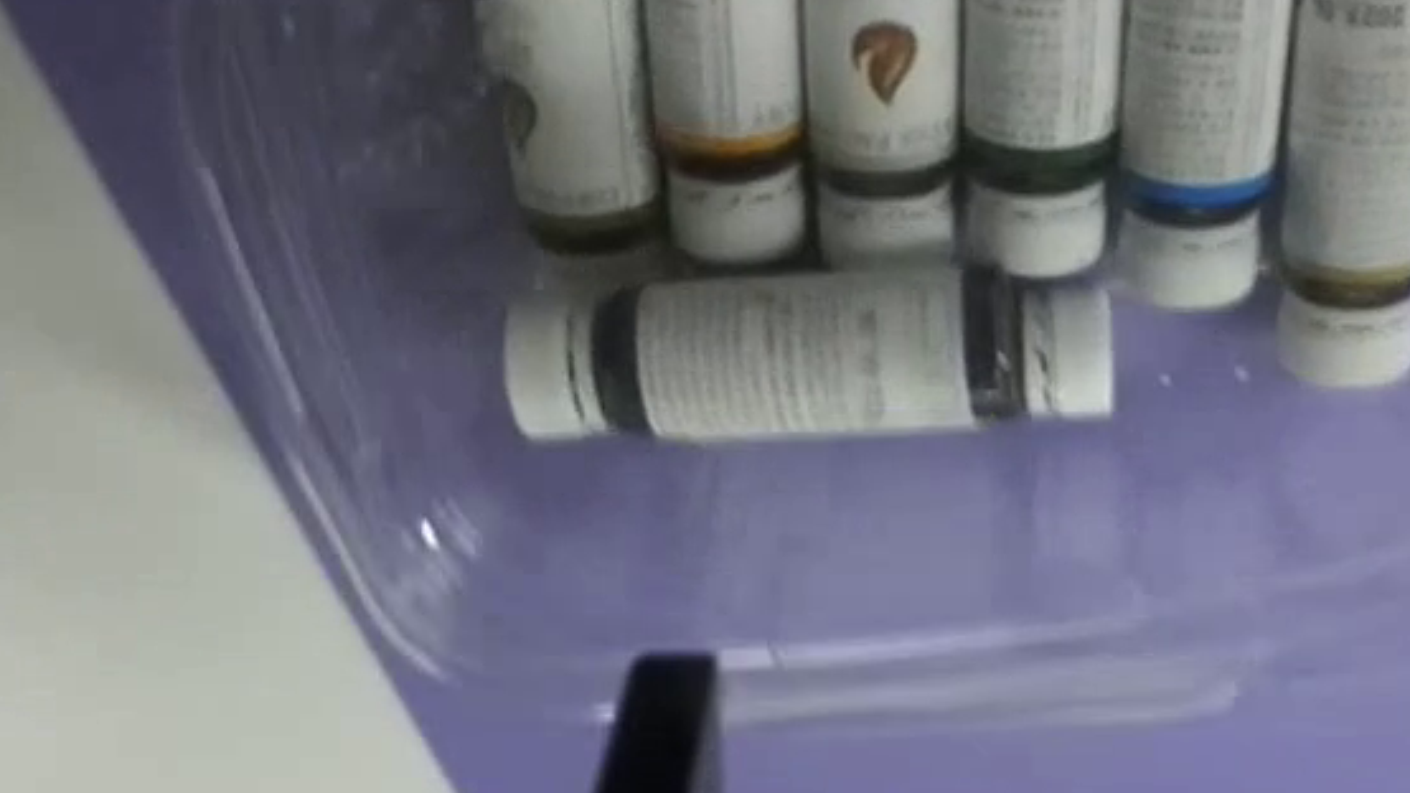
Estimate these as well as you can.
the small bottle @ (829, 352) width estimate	25 mm
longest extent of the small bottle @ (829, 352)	98 mm
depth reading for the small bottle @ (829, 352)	289 mm
